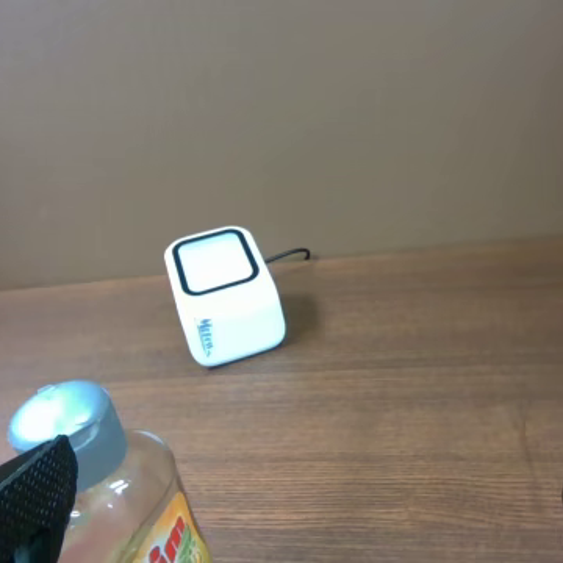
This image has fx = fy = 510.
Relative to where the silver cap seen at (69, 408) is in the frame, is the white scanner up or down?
up
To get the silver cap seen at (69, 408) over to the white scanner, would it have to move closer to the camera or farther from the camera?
farther
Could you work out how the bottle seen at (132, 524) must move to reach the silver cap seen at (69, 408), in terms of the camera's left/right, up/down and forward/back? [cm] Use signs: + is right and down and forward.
[-1.6, -4.1, -0.9]
